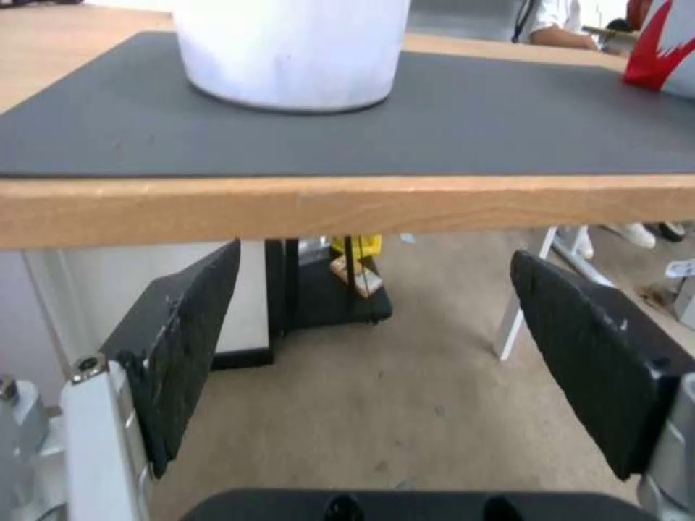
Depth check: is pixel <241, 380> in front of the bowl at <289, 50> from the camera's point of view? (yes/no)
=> No
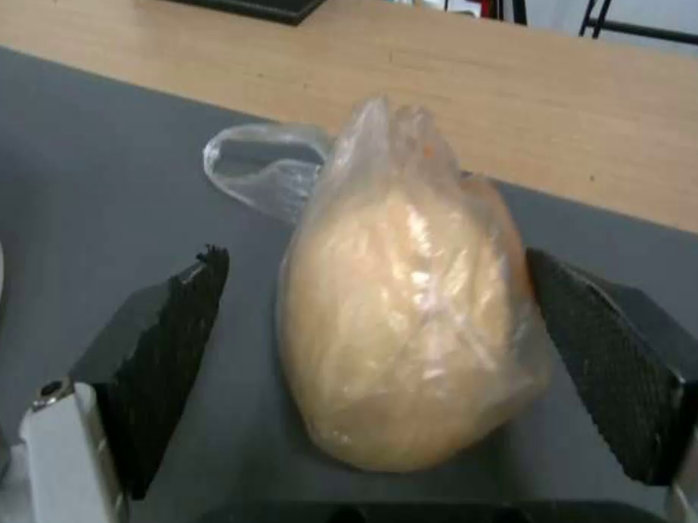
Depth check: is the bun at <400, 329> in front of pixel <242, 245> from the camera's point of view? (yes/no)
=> Yes
